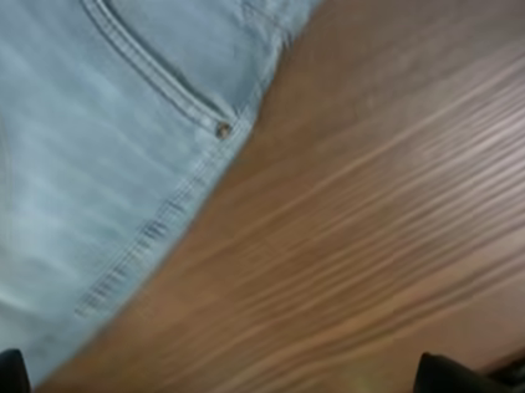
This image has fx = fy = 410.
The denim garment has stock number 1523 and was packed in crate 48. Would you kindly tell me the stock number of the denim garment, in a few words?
Stock number 1523

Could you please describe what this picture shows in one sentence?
A slightly blurry close-up shows a piece of light blue denim clothing with a stitched seam and a small rivet, lying on a brown wood-grain surface, with dark gripper tips at the bottom edge.

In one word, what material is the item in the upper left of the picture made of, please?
Denim

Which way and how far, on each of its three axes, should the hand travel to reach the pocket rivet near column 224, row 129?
About 4 mm left, 23 mm up and 161 mm forward.

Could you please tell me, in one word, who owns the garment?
Unknown

